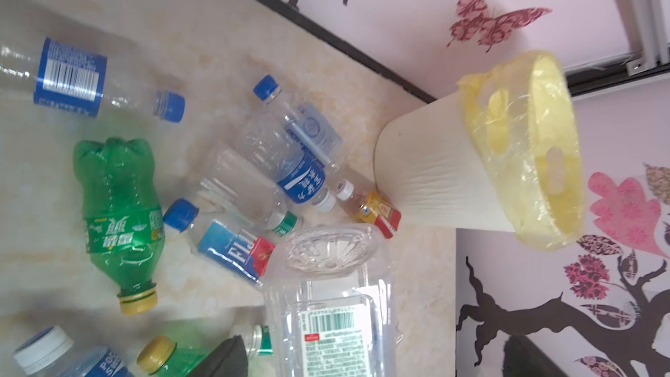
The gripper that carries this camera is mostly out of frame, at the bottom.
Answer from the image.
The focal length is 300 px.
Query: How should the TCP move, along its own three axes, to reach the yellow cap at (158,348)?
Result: left by 21.4cm, down by 18.9cm, forward by 14.4cm
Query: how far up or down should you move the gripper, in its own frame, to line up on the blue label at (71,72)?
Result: up by 4.9cm
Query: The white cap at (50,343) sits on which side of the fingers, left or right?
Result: left
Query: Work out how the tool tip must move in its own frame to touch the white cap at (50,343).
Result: left by 26.8cm, down by 13.8cm, forward by 11.2cm
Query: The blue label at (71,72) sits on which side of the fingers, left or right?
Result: left
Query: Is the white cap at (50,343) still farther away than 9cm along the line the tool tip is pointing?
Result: yes
